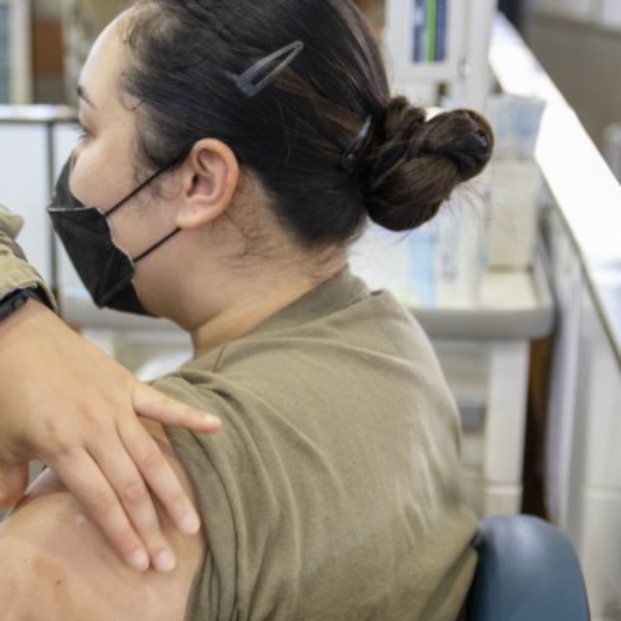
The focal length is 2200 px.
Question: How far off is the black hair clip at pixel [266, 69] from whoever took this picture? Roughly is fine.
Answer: 6 feet.

